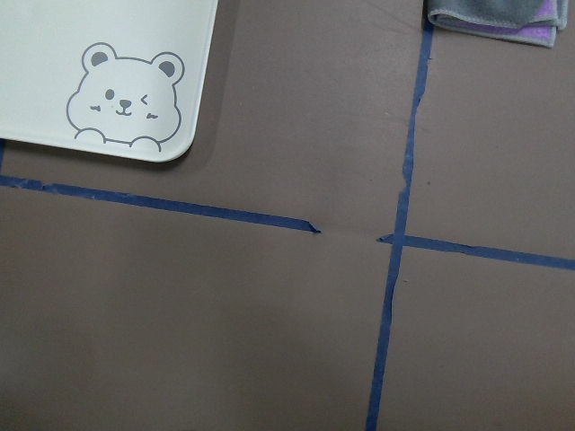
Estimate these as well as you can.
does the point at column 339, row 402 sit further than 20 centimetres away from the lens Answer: yes
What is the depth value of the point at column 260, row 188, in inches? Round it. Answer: 16 inches
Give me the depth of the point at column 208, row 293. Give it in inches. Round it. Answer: 15 inches
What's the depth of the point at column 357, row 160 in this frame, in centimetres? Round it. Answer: 40 centimetres
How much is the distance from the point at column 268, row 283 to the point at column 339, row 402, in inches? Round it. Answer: 5 inches
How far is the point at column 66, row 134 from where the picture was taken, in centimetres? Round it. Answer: 40 centimetres
